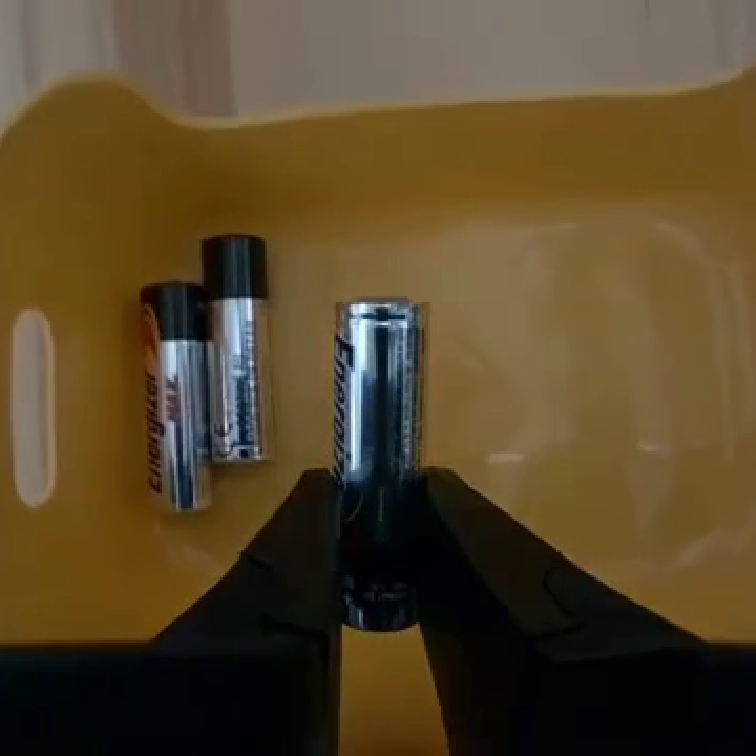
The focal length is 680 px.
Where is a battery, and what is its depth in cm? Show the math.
Pixel: (173, 301)
Opposite edges: (173, 283), (181, 510)
Apparent size = √((181 − 173)² + (510 − 283)²) = 227 px
Real size ≈ 4.9 cm
Depth = focal length × real size / apparent size = 680 × 4.9 / 227 = 14.7 cm
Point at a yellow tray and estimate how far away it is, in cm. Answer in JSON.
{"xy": [664, 248], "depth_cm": 14.7}
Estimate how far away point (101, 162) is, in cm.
12.2
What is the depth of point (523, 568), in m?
0.071
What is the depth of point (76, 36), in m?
0.166
